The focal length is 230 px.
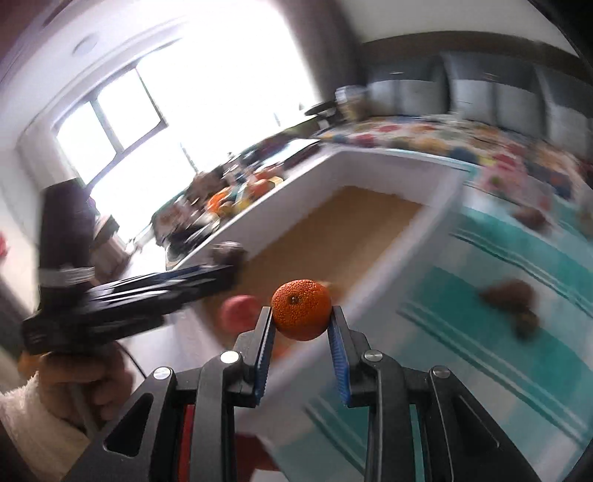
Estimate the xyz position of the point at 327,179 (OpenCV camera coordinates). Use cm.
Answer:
(6.4, -17.3, 50.0)

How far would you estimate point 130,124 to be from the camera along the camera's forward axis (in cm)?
164.2

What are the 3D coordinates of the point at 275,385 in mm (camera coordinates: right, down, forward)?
(-21, 112, 174)

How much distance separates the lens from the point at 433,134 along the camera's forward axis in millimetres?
798

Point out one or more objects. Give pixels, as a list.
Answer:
- teal striped cloth [500,333]

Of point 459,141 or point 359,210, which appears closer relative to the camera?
point 359,210

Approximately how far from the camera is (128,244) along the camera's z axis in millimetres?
2172

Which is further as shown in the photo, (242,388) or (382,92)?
(382,92)

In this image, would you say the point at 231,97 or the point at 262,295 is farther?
the point at 231,97

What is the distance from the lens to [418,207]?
394 mm

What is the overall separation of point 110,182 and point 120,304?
2812 mm

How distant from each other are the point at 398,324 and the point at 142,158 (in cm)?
277.9

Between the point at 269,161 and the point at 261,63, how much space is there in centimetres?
190.4

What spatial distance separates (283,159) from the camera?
104.5cm

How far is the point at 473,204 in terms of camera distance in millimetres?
352

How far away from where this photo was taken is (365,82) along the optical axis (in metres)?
1.215

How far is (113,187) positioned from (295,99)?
239.2 cm

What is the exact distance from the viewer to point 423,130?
861 millimetres
